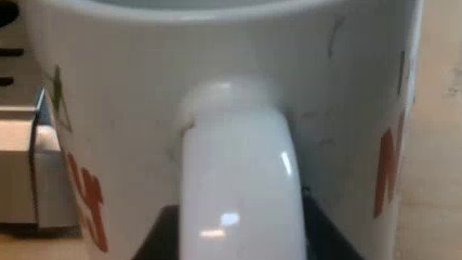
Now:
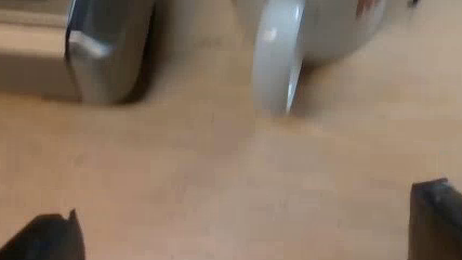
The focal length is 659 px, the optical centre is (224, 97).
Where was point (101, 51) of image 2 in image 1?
hidden
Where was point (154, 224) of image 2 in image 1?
out of view
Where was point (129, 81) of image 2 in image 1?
hidden
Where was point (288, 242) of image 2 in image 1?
out of view
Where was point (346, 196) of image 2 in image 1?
out of view
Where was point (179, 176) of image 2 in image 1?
out of view
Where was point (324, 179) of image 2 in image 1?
out of view
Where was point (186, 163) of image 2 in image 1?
out of view
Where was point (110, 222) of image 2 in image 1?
out of view
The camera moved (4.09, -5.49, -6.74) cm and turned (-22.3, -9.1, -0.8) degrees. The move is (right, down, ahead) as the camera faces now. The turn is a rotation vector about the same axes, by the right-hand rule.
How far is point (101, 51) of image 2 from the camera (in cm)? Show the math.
Same point in image 1: hidden, so can't triangulate
Depth ≈ 29.8 cm
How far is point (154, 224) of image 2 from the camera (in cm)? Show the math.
Same point in image 1: out of view, so can't triangulate
Depth ≈ 32.1 cm
